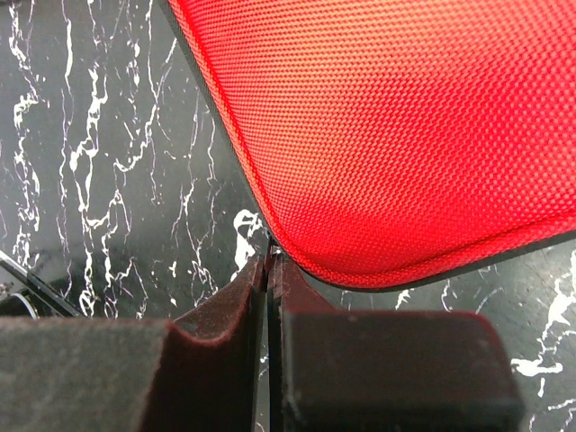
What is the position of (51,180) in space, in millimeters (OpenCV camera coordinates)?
(-263, -43, 389)

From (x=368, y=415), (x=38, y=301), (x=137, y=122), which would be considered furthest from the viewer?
(x=38, y=301)

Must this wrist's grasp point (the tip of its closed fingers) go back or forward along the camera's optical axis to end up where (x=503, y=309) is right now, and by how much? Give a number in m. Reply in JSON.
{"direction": "forward", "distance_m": 0.042}

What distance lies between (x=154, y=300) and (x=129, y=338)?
0.342 metres

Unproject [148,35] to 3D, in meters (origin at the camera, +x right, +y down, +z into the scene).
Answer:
(-0.108, -0.142, 0.271)

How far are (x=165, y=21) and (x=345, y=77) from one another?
0.706ft

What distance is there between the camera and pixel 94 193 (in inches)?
13.94

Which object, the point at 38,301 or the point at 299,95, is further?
the point at 38,301

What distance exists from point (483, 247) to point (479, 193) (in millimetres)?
15

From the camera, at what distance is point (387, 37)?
0.319 feet

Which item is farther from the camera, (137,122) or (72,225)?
(72,225)

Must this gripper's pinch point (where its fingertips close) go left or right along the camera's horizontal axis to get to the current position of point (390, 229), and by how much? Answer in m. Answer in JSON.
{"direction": "right", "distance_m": 0.039}

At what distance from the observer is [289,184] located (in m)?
0.122

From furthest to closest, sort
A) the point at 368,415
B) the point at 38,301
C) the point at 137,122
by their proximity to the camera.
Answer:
the point at 38,301
the point at 137,122
the point at 368,415

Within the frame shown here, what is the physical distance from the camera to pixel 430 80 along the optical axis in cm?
9.4

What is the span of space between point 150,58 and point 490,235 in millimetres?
275

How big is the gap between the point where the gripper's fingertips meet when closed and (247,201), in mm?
118

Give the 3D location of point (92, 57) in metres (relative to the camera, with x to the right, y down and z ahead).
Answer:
(-0.173, -0.143, 0.309)

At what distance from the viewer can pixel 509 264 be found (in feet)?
0.606

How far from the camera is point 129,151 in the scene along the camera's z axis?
31.3cm

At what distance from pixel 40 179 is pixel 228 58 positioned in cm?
38.0

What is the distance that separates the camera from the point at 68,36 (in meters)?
0.318

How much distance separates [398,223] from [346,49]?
54 mm

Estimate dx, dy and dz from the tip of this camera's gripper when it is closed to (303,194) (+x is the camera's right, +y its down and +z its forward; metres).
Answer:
(0.013, -0.025, -0.030)

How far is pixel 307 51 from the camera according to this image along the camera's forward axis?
10.9cm

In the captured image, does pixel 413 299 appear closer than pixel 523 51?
No

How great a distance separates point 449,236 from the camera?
0.335 feet
